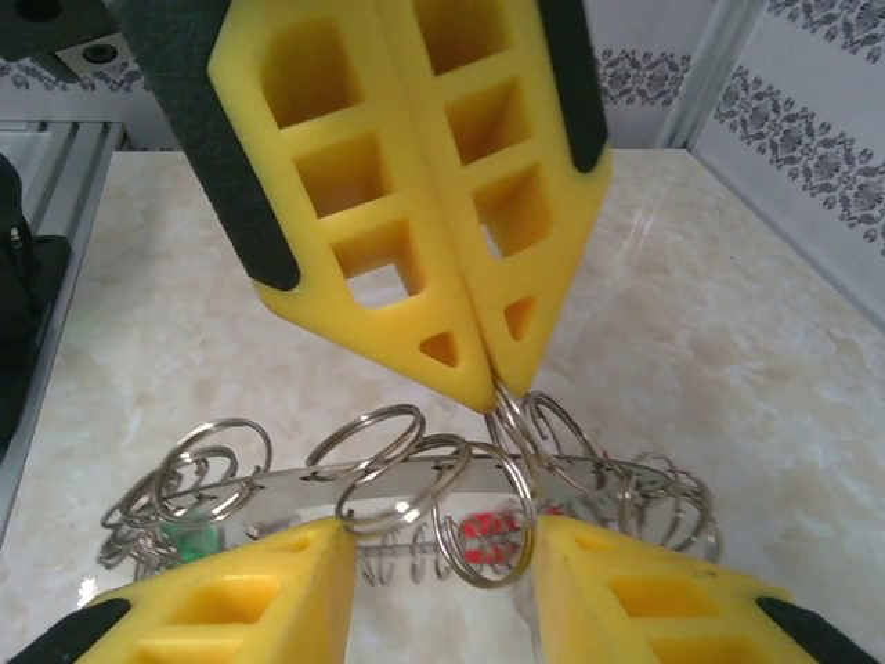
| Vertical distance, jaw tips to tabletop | 0.220 m |
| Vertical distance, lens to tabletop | 0.311 m |
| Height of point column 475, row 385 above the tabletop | 0.251 m |
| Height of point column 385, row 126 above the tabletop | 0.282 m |
